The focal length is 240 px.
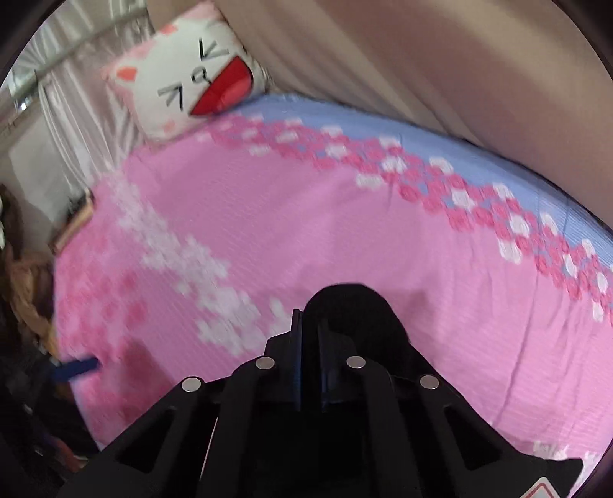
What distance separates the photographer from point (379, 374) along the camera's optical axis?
73 mm

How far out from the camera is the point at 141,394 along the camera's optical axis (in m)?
0.156

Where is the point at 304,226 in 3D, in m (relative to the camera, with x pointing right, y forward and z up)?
(-0.004, 0.243, 0.031)

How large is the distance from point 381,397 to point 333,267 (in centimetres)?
15.3

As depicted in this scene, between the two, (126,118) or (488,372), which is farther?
(126,118)

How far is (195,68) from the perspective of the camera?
359 millimetres

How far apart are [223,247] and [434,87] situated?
13.56 inches

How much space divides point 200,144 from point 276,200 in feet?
0.905

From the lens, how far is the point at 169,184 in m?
0.340

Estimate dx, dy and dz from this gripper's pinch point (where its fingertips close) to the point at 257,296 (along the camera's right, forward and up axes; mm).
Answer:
(-46, 75, 1)

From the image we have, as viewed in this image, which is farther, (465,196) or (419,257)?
(465,196)

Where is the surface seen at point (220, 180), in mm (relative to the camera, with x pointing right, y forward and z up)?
(-126, 315, 109)

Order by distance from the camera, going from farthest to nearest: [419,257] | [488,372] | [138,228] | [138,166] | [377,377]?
[138,166], [138,228], [419,257], [488,372], [377,377]

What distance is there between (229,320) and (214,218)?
0.134 metres

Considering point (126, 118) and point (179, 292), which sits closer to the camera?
point (179, 292)

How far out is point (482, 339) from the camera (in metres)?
0.150

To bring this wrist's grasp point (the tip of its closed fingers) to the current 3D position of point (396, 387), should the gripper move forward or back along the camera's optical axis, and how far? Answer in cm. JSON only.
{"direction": "back", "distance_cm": 5.6}

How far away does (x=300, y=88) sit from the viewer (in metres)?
0.424

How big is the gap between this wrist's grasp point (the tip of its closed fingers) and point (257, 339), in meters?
0.074

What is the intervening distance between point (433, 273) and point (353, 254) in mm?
77

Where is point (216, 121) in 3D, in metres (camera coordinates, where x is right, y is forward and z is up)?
(-0.220, 0.472, 0.324)

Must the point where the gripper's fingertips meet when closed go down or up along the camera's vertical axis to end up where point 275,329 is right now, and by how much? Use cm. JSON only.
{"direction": "down", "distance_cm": 2.2}

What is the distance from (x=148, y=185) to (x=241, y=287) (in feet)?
1.043

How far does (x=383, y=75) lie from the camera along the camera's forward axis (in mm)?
276

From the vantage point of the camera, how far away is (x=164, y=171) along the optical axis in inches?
14.73

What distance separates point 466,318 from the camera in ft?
0.537

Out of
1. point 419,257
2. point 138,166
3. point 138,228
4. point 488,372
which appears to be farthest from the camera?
point 138,166
